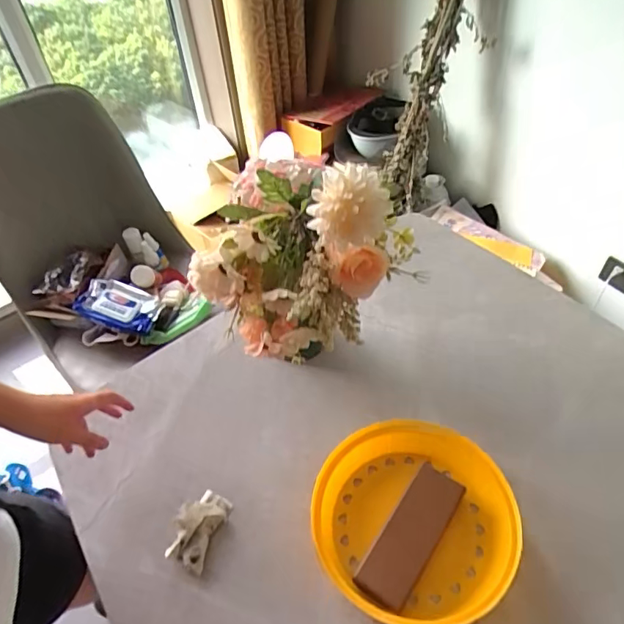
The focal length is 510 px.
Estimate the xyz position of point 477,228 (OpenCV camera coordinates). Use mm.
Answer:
(488, -246, 1509)

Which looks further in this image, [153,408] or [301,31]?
[301,31]

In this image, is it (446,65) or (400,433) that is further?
(446,65)

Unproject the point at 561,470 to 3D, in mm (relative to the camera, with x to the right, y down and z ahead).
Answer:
(298, 189, 612)

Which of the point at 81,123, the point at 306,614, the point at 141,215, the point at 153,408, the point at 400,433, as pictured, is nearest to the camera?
the point at 306,614

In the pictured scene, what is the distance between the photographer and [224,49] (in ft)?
5.30

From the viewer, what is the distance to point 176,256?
128.5 centimetres

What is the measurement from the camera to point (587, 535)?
564 millimetres

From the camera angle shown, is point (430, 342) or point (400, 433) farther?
point (430, 342)

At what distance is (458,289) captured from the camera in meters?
0.83

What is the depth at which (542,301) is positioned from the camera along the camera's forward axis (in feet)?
2.69

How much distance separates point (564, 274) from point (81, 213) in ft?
4.13

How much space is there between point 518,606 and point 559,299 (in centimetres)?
47.4

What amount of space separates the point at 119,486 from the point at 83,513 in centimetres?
4.9

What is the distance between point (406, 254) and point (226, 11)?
1.32m

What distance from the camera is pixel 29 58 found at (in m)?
1.48

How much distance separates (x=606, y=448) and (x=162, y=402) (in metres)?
0.59

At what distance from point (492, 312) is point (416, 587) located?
428 mm

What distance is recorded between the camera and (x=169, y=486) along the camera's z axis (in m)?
0.65

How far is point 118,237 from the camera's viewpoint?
1.22m

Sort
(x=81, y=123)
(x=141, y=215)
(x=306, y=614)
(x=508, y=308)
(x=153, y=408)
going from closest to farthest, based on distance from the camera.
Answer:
(x=306, y=614), (x=153, y=408), (x=508, y=308), (x=81, y=123), (x=141, y=215)

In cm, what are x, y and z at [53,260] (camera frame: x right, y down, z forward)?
(-58.1, -11.6, 116.5)

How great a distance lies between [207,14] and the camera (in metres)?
1.59
